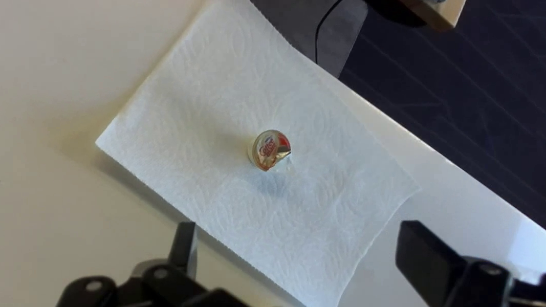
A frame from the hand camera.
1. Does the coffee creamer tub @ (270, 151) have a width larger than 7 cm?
No
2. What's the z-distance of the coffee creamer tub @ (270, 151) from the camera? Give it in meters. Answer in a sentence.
Seen from the camera, the coffee creamer tub @ (270, 151) lies at a depth of 0.316 m.
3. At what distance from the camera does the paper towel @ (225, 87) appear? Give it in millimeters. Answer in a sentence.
The paper towel @ (225, 87) appears at a camera distance of 324 mm.
